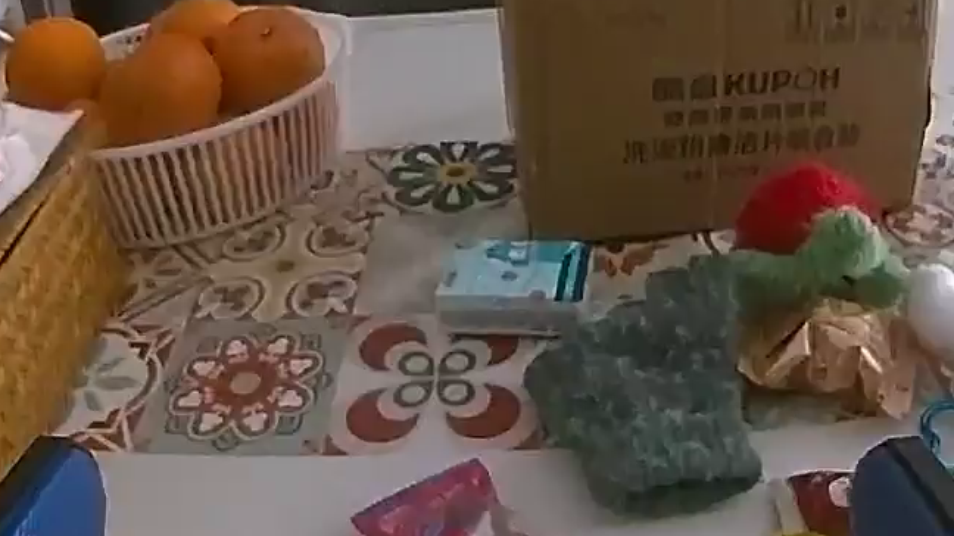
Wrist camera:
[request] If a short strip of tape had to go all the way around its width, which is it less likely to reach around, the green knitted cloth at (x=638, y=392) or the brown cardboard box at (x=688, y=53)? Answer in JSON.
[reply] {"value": "the brown cardboard box"}
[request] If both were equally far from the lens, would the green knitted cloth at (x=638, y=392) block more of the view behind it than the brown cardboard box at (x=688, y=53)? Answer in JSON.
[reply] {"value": "no"}
